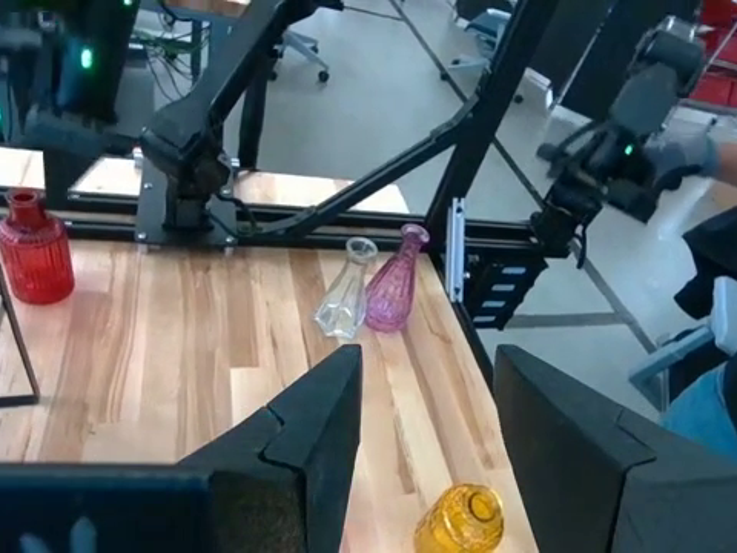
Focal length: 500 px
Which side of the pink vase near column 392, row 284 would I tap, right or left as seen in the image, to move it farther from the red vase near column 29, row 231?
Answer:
left
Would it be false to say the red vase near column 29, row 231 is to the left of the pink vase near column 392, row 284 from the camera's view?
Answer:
no
